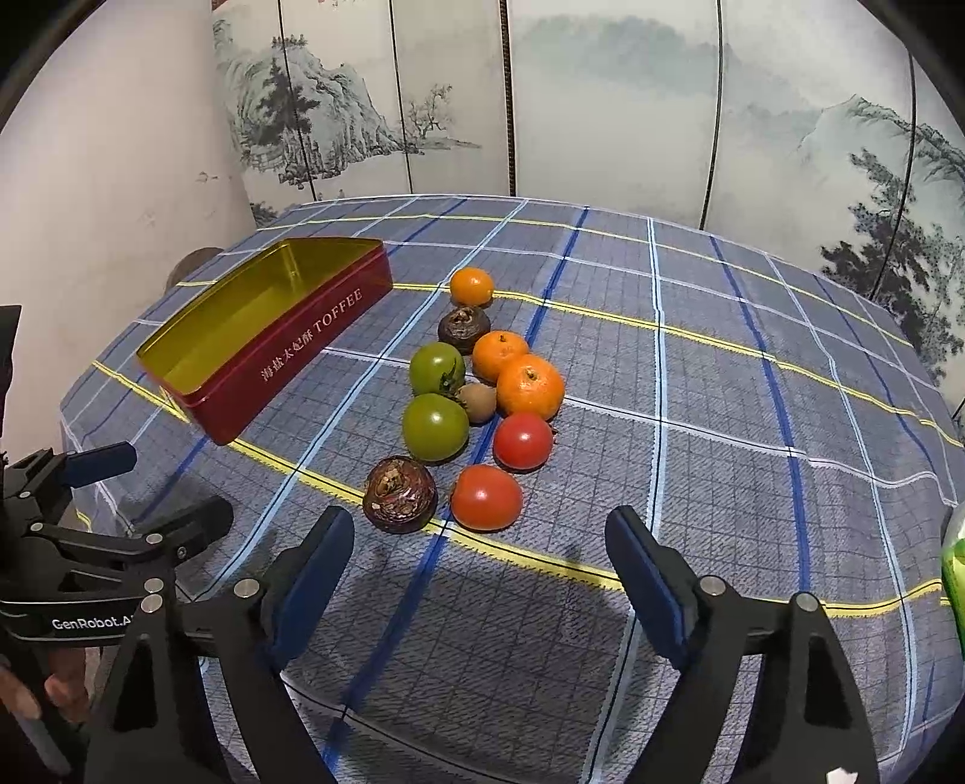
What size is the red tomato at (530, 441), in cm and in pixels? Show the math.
Real size: about 3.1 cm
Endpoints: (493, 441), (552, 441)
Size in pixels = 552 - 493 = 59 px
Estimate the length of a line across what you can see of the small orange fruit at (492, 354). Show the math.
Real size: about 3.8 cm
Endpoints: (474, 372), (516, 333)
Size in pixels = sqrt((516 - 474)^2 + (372 - 333)^2) = 57 px
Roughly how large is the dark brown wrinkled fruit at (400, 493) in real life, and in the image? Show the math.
Real size: about 3.9 cm
Endpoints: (393, 533), (408, 457)
Size in pixels = sqrt((408 - 393)^2 + (533 - 457)^2) = 77 px
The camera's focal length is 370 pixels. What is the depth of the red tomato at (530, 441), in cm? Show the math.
Depth = focal length * real size / size in pixels = 370 * 3.1 / 59 = 19.4 cm
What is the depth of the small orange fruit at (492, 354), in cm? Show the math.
Depth = focal length * real size / size in pixels = 370 * 3.8 / 57 = 24.7 cm
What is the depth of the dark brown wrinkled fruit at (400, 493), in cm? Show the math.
Depth = focal length * real size / size in pixels = 370 * 3.9 / 77 = 18.7 cm
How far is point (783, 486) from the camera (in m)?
0.174
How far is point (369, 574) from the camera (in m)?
0.164
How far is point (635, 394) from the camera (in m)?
0.236
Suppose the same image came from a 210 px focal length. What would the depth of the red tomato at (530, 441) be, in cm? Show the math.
Depth = focal length * real size / size in pixels = 210 * 3.1 / 59 = 11.0 cm
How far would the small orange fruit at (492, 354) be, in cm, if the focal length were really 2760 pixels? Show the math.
Depth = focal length * real size / size in pixels = 2760 * 3.8 / 57 = 184.0 cm
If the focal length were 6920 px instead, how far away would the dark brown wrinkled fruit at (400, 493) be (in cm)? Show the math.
Depth = focal length * real size / size in pixels = 6920 * 3.9 / 77 = 350.5 cm
